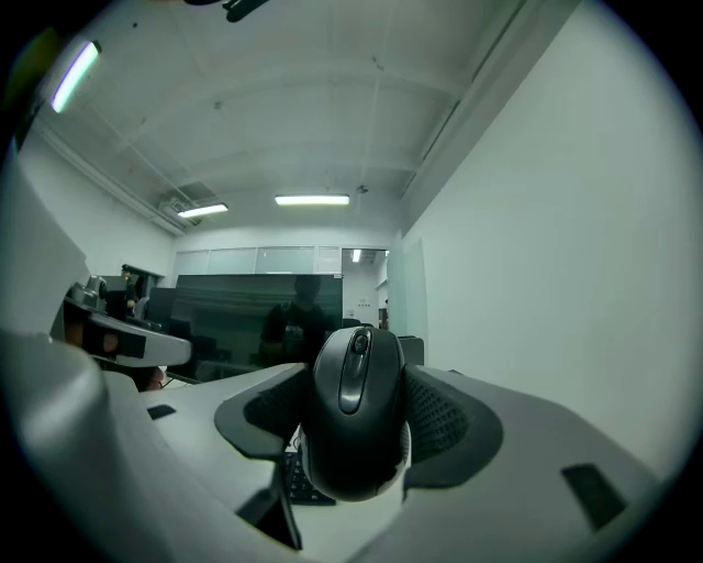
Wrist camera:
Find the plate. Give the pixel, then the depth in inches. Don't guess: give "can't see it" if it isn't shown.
can't see it
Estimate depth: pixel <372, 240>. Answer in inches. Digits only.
141.4
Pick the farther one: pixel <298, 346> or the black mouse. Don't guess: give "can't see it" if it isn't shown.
pixel <298, 346>
